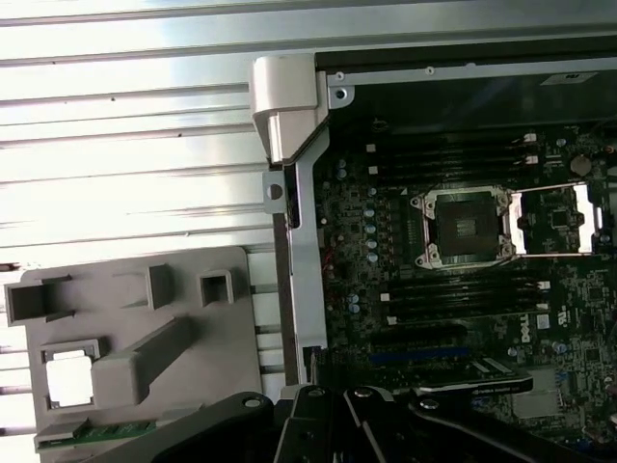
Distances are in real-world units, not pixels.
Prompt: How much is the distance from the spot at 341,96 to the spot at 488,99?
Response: 13.1 cm.

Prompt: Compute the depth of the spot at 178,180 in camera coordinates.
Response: 37.4 cm.

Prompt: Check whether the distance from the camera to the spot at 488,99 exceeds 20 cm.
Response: Yes.

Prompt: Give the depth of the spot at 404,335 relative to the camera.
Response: 35.5 cm.

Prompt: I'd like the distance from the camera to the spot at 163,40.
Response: 37.4 cm.

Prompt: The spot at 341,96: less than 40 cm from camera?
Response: Yes.

